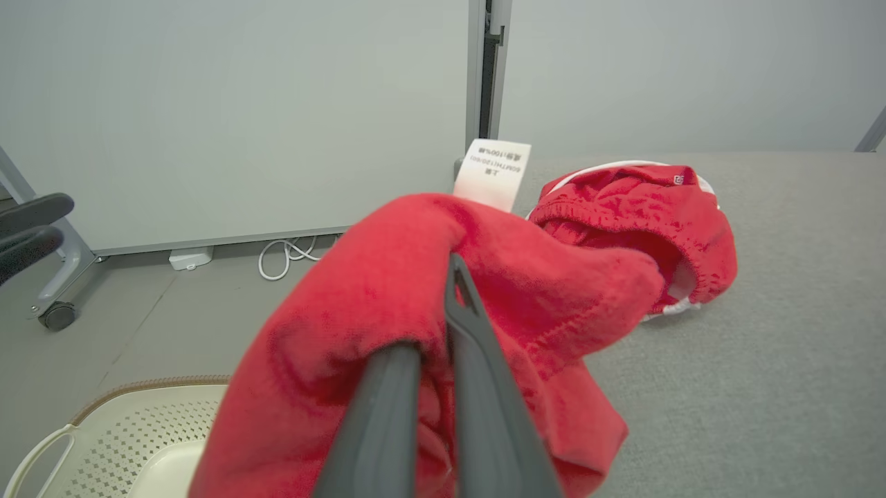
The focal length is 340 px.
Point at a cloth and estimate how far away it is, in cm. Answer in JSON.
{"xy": [638, 205], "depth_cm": 25.6}
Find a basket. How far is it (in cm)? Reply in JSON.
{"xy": [136, 434], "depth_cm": 46.7}
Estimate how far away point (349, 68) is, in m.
0.630
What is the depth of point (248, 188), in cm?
75.5
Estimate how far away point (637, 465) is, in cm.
18.9
